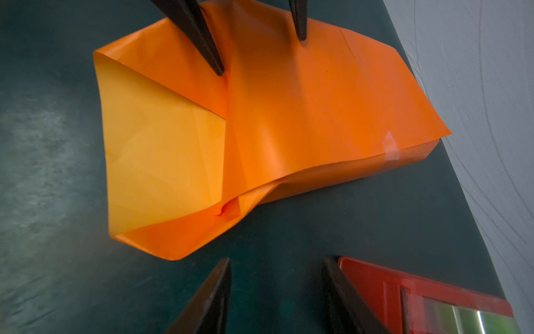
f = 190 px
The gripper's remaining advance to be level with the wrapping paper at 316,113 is 5.9 centimeters.
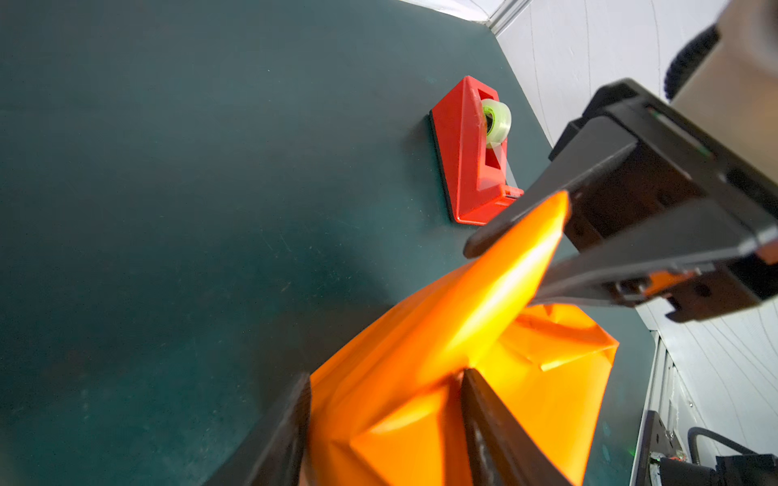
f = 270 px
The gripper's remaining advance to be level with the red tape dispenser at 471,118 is 27.0 centimeters.
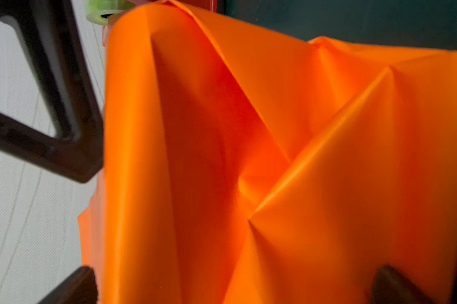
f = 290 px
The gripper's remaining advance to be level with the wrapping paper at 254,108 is 2.1 centimeters.
